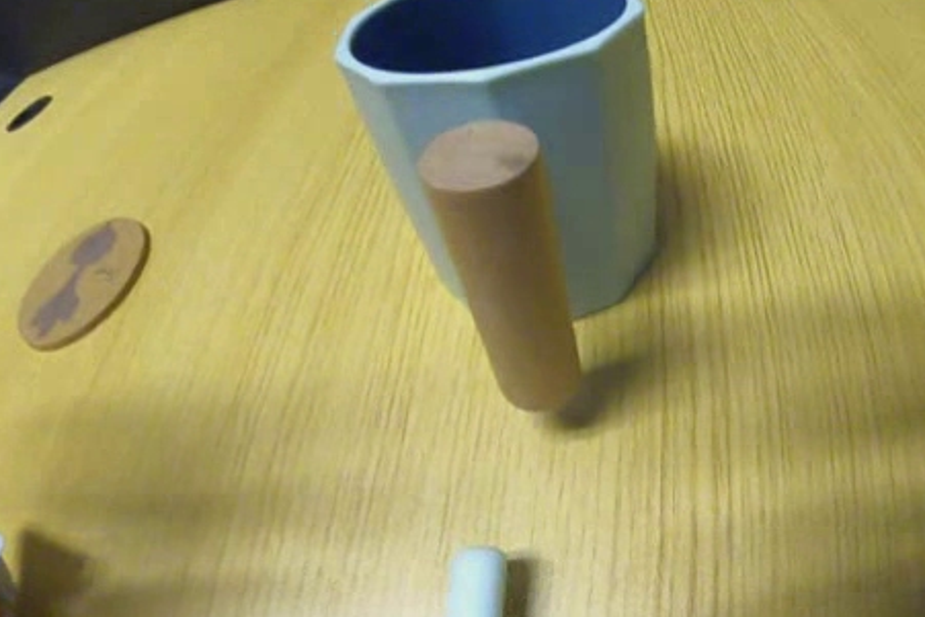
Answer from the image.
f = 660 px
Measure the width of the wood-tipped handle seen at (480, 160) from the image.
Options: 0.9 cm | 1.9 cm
1.9 cm
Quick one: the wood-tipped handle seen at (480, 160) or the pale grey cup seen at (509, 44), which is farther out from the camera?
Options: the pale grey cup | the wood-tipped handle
the pale grey cup
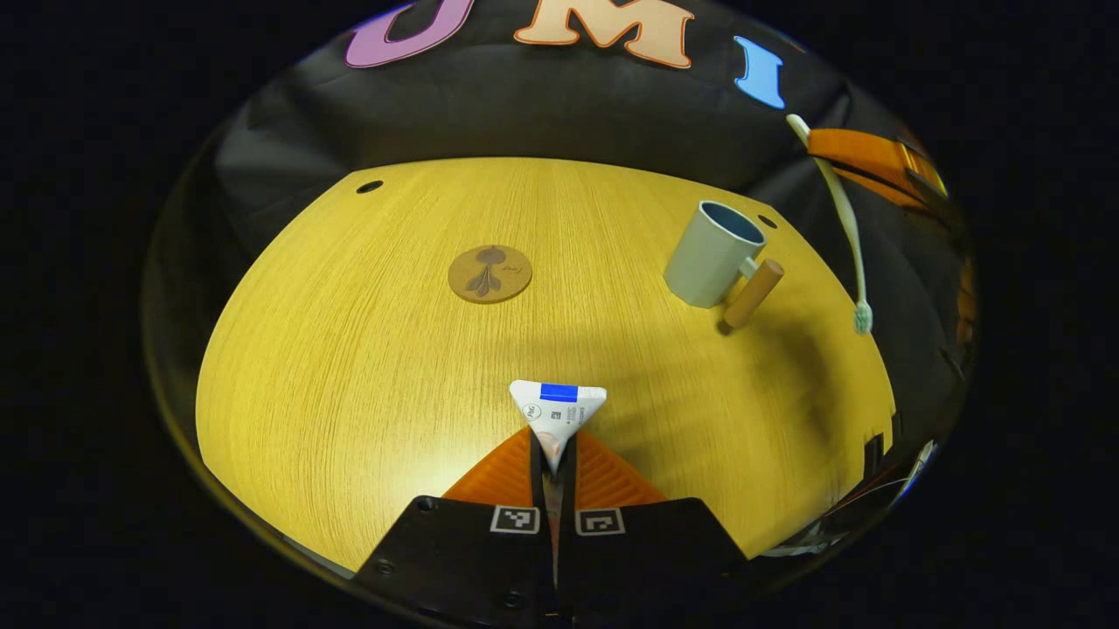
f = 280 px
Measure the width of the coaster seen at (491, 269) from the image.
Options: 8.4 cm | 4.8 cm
8.4 cm
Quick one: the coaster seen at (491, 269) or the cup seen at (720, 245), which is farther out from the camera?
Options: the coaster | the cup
the coaster
